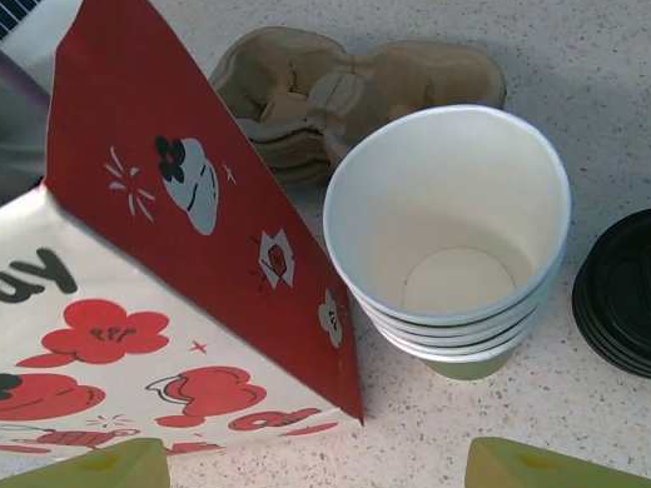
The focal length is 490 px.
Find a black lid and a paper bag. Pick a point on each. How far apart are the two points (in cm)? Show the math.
Black lid: pixel (641, 280), depth ≈ 27.3 cm
Paper bag: pixel (152, 294), depth ≈ 14.7 cm
Offset in the image plane ≈ 23.4 cm
Depth offset = 27.3 - 14.7 = 12.6 cm
Total distance = √(offset in the image plane² + depth offset²) = √(23.4² + 12.6²) = 26.6 cm
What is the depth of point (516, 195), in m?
0.199
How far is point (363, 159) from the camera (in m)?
0.199
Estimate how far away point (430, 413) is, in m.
0.322
